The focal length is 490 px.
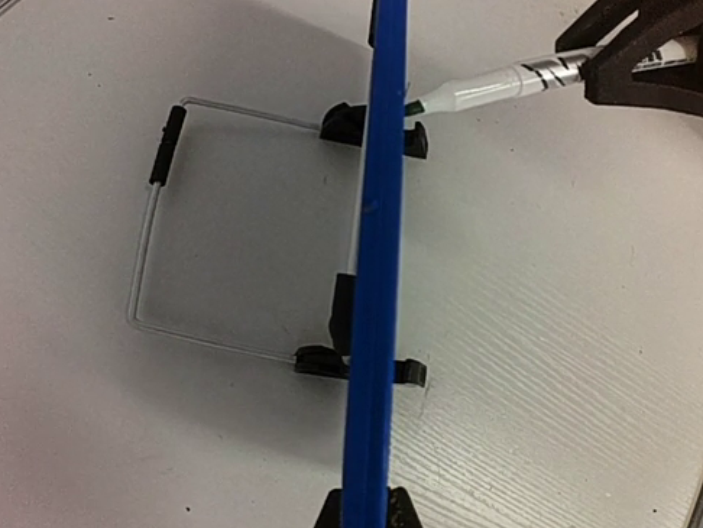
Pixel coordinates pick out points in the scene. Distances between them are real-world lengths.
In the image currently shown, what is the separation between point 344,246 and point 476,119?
0.505ft

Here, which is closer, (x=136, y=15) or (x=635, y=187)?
(x=136, y=15)

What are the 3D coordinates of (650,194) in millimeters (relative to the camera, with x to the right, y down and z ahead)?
(263, -61, 377)

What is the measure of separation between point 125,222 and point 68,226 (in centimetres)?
3.9

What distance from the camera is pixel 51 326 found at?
0.841ft

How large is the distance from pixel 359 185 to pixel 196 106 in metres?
0.13

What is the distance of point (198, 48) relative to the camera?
0.34 meters

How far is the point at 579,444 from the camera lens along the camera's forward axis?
289 millimetres

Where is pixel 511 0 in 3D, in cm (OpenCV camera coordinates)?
(15.9, -26.6, 43.0)

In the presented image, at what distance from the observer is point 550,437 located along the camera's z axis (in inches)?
11.34

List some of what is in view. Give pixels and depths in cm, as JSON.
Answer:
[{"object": "marker", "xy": [499, 87], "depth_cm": 12.2}]

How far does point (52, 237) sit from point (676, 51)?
341mm

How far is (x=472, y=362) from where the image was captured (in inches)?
11.67

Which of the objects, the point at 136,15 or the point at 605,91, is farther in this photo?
the point at 136,15

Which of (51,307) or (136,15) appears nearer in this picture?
(51,307)

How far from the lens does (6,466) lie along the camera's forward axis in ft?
0.73

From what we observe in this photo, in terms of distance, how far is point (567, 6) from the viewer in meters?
0.45

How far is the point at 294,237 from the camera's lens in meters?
0.30
